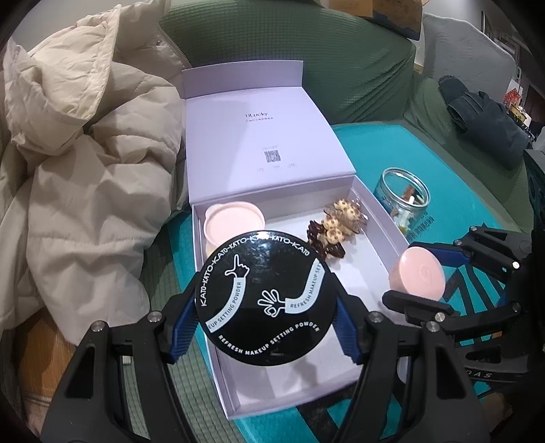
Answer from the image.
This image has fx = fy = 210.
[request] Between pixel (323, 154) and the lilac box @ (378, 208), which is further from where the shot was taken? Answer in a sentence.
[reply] For the lilac box @ (378, 208) versus pixel (323, 154), the deeper object is pixel (323, 154).
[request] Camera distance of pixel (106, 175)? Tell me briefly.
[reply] Pixel (106, 175) is at a depth of 15.1 cm.
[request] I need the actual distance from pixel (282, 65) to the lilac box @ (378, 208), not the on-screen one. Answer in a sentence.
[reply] Measured point to point, pixel (282, 65) and the lilac box @ (378, 208) are 29.6 cm apart.
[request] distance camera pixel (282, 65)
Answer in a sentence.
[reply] From the viewpoint of this photo, pixel (282, 65) is 30.5 cm away.
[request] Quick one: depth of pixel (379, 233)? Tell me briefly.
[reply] The depth of pixel (379, 233) is 23.9 cm.
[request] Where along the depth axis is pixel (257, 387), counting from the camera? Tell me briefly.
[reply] The image puts pixel (257, 387) at a depth of 15.4 cm.
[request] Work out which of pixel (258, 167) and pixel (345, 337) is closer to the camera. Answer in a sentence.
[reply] Between pixel (258, 167) and pixel (345, 337), the lens is nearest to pixel (345, 337).
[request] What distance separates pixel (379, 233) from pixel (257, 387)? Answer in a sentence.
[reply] In the real scene, pixel (379, 233) and pixel (257, 387) are separated by 22.6 cm, point to point.
